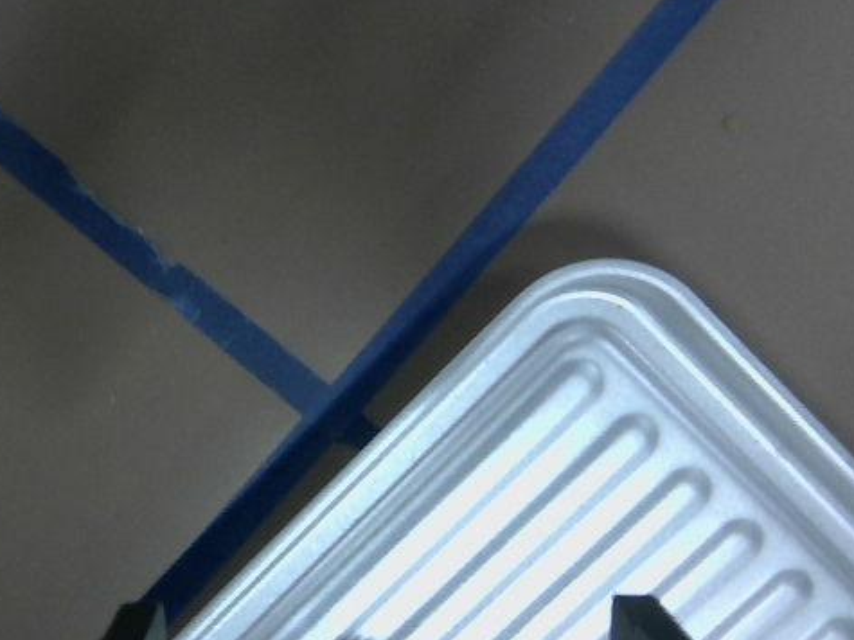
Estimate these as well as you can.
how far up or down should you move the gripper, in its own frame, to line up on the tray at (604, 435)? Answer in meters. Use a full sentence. Relative to where the jaws point in the wrist view, the tray at (604, 435) is 0.028 m up.
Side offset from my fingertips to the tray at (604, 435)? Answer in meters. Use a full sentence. The off-center distance of the tray at (604, 435) from the gripper centerline is 0.057 m right.
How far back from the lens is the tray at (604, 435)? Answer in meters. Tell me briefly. The depth of the tray at (604, 435) is 0.203 m.
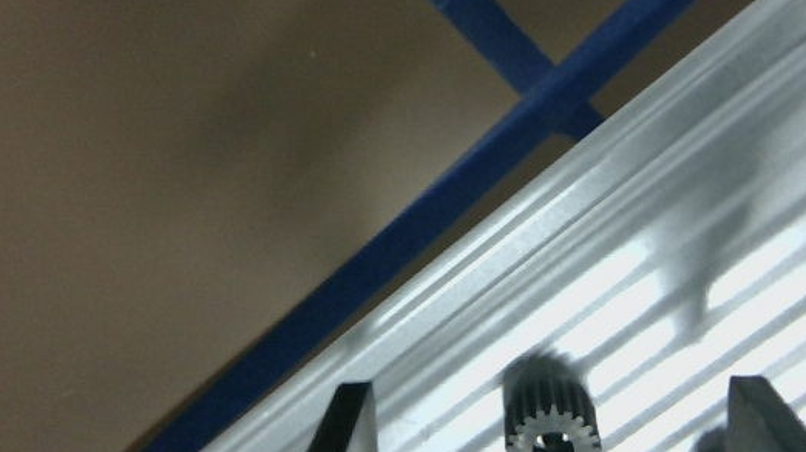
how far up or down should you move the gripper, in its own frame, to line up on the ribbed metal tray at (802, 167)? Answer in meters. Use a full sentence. Relative to where the jaws point in the wrist view, the ribbed metal tray at (802, 167) is 0.055 m up.
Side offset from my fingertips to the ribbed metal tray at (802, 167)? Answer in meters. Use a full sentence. The off-center distance of the ribbed metal tray at (802, 167) from the gripper centerline is 0.054 m right.
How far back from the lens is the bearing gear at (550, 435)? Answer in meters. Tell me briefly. The depth of the bearing gear at (550, 435) is 0.162 m.
